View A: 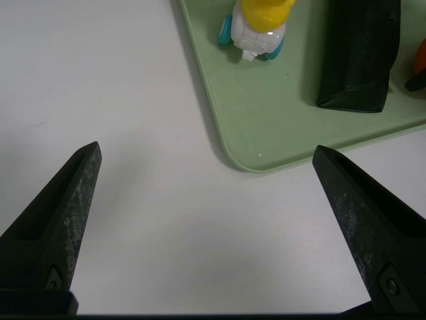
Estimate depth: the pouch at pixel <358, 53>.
roughly 26.2 cm
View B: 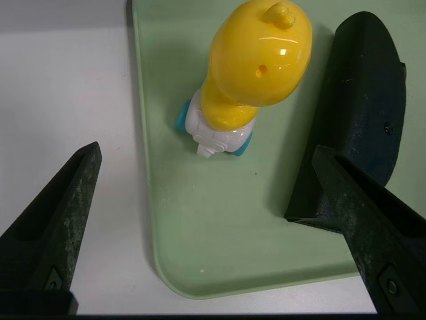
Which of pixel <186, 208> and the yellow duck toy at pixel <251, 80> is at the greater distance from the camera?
pixel <186, 208>
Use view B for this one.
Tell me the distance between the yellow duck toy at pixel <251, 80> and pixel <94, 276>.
roughly 17.4 cm
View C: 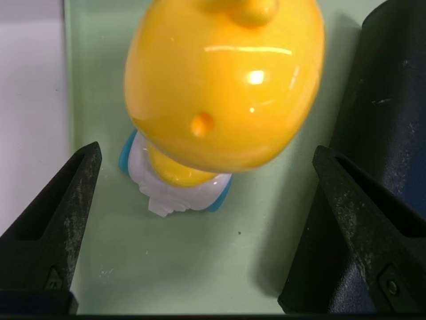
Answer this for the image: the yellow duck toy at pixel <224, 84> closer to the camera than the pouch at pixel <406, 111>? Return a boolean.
true
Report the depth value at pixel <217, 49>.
roughly 5.5 cm
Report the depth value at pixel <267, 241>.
roughly 16.5 cm
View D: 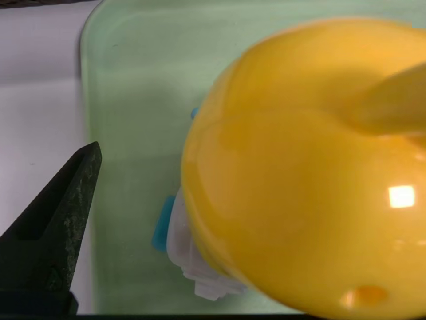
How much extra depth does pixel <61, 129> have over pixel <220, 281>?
roughly 3.3 cm
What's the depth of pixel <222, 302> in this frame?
roughly 13.4 cm
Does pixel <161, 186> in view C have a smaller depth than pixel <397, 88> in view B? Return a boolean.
true
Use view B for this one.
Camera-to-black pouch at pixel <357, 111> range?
roughly 21.9 cm
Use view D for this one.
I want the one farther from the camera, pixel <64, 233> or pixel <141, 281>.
pixel <141, 281>
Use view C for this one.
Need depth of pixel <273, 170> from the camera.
roughly 17.2 cm
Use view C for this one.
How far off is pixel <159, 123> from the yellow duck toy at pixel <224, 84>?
roughly 1.8 cm
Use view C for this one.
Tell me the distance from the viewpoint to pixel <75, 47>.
roughly 16.2 cm
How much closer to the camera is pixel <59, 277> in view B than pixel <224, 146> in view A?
18.4 cm
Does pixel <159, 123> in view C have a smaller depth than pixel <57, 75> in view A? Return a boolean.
true
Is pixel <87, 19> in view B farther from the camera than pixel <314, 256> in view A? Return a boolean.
false
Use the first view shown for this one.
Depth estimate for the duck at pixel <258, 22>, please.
roughly 23.7 cm
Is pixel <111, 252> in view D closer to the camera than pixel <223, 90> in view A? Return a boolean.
true
